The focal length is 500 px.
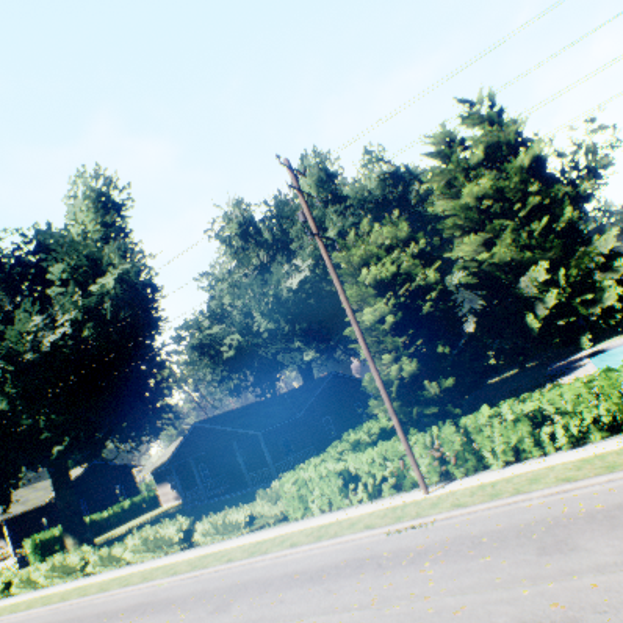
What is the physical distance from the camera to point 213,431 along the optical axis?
34709mm

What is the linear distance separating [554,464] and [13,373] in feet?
74.8

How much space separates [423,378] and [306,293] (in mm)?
17083

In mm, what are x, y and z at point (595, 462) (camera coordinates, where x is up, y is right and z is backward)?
(-3774, 6926, -12804)

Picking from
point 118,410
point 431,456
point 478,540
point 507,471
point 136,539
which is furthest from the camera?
point 118,410

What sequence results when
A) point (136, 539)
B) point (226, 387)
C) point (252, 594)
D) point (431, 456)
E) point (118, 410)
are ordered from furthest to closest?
point (226, 387) → point (118, 410) → point (136, 539) → point (431, 456) → point (252, 594)

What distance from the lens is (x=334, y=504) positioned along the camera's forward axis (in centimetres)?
1778

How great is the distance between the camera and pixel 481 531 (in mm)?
11203

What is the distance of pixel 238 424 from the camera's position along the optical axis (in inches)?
1319

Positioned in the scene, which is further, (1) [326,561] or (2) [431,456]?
(2) [431,456]

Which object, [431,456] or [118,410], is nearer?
[431,456]

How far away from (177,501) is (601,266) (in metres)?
43.1

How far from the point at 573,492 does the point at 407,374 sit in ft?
52.5

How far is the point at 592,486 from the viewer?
458 inches

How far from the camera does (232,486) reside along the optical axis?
40.4 metres

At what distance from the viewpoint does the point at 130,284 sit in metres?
27.5

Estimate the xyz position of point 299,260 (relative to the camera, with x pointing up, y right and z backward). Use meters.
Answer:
(4.46, -1.28, -45.86)

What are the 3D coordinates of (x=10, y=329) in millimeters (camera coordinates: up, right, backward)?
(-978, -15929, -25029)

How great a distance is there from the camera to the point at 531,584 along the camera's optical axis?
8119 millimetres

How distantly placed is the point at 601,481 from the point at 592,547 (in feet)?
11.1

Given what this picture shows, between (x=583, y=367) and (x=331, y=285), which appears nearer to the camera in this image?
(x=583, y=367)

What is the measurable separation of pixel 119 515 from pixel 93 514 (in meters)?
4.04

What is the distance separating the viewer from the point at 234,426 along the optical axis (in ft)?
109
